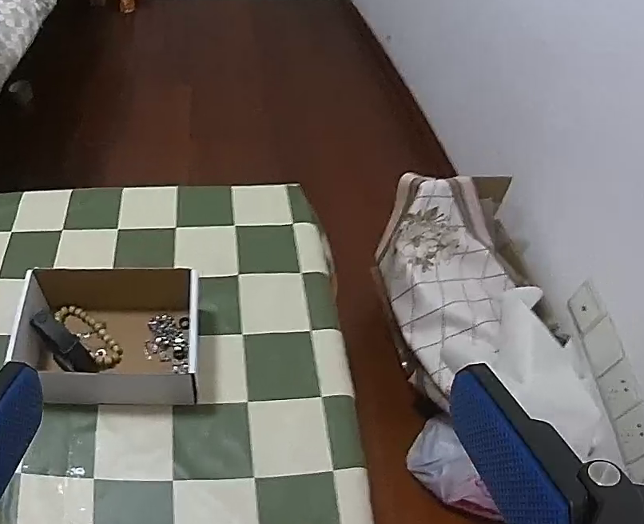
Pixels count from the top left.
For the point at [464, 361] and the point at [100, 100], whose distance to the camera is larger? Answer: point at [100, 100]
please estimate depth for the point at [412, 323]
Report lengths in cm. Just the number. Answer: 90.3
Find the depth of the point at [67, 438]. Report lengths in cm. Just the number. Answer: 42.4
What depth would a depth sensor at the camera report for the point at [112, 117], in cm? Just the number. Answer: 147.6
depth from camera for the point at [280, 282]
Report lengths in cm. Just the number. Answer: 59.4
